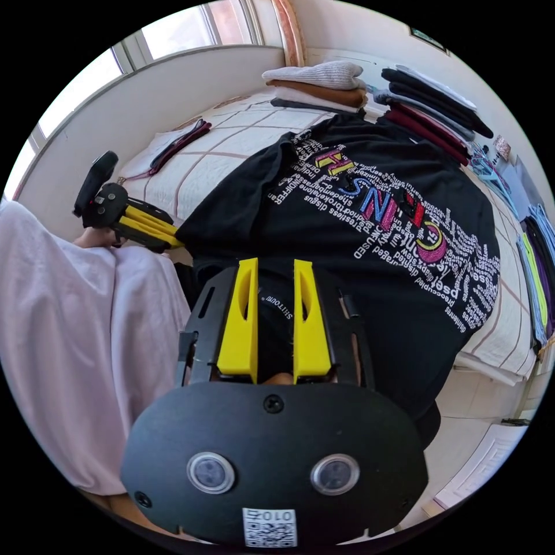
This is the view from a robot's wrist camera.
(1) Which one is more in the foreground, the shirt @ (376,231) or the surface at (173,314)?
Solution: The surface at (173,314).
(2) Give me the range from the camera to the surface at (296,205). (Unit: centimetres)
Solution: 21.7 cm.
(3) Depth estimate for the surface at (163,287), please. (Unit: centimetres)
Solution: 16.5 cm.
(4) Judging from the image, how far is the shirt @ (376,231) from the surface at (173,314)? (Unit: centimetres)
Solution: 27.0 cm.
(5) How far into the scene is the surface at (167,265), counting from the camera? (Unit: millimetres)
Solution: 194 mm.
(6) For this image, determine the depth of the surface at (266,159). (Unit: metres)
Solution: 0.229 m.
